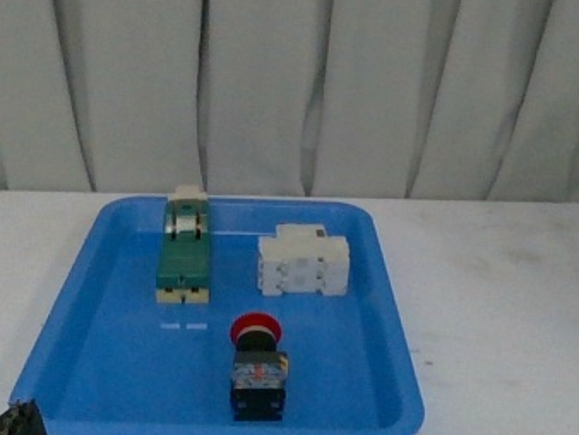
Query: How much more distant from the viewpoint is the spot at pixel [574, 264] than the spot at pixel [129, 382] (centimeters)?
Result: 18.5 cm
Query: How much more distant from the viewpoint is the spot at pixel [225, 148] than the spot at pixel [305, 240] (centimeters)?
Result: 12.7 cm
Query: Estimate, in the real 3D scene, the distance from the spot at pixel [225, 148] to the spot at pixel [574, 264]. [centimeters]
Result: 36.9 cm
